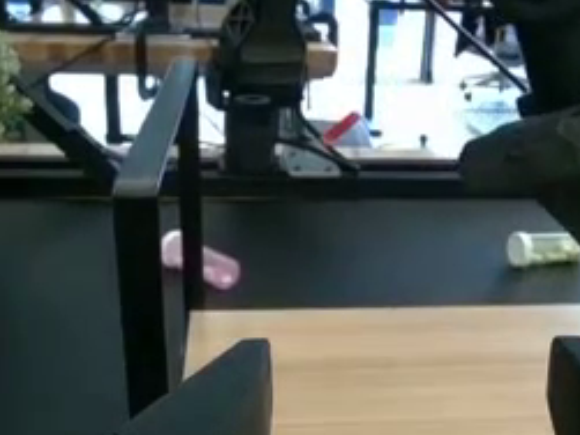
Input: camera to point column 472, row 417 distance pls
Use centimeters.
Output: around 33.5 centimeters
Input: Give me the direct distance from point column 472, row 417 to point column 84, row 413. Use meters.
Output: around 0.204 meters
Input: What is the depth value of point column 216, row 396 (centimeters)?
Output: around 8.4 centimeters
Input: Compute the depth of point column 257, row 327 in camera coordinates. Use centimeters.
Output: around 40.4 centimeters
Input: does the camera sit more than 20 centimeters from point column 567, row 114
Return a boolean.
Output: true
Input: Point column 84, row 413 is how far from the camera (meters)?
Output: around 0.403 meters
